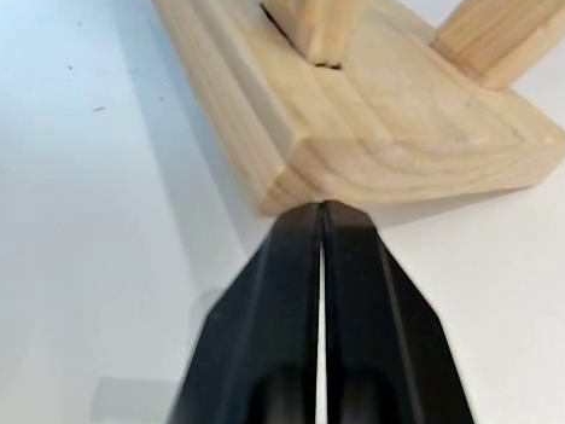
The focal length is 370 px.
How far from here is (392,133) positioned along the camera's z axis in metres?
0.092

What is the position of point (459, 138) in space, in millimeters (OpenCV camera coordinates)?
(54, -22, 107)

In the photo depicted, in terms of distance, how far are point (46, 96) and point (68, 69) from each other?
0.028 metres

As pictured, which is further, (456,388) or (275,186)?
(275,186)

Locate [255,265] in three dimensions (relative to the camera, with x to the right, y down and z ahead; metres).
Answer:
(-0.005, 0.010, 0.071)

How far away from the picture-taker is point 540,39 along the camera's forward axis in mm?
138

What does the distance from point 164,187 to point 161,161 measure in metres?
0.020

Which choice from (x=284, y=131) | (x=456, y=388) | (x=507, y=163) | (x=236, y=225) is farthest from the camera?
(x=236, y=225)

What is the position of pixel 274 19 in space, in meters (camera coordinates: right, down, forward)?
(-0.002, -0.059, 0.111)

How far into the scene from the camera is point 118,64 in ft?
0.897

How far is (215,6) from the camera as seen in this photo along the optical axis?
110 millimetres

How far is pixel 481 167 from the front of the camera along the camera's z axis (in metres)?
0.129

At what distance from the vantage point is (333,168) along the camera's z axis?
8.9 centimetres

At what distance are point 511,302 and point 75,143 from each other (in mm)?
253

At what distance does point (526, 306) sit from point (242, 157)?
0.399 ft

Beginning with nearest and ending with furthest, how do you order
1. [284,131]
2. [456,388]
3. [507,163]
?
[456,388], [284,131], [507,163]

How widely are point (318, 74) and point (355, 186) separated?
0.033 meters

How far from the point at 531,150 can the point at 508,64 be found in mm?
40

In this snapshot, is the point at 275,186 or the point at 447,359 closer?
the point at 447,359

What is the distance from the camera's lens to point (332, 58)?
104 mm

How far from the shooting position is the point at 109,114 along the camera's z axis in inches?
9.75

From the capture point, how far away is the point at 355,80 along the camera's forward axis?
4.17 inches

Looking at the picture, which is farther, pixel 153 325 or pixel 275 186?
pixel 153 325
